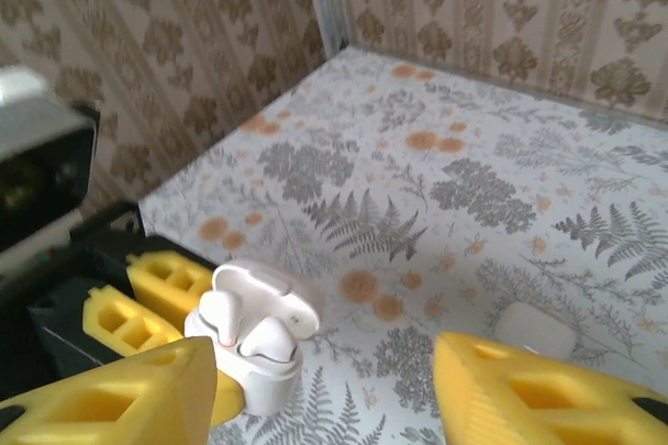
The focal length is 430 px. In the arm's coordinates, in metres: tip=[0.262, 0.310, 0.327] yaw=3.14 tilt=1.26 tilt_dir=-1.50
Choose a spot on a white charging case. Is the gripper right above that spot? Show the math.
White charging case: at (269, 389)
Spot straight below the gripper: below the picture
Gap right in the picture ≈ -0.031 m
Gap up in the picture ≈ 0.016 m
Picture right, in the arm's axes = (cos(yaw), sin(yaw)) = (cos(3.14), sin(3.14)) = (-1.000, 0.002)
Picture up, in the arm's axes = (-sin(yaw), cos(yaw)) = (-0.002, -1.000)
Move = gap right × picture right + gap up × picture up = -0.031 × (-1.000, 0.002) + 0.016 × (-0.002, -1.000) = (0.031, -0.016) m
Goal = tip + move = (0.262, 0.310) + (0.031, -0.016) = (0.293, 0.294) m
Distance to move = √(0.031² + (-0.016)²) = 0.035 m
Lined up (within 0.02 m)? 0.035 ≥ 0.02, so no
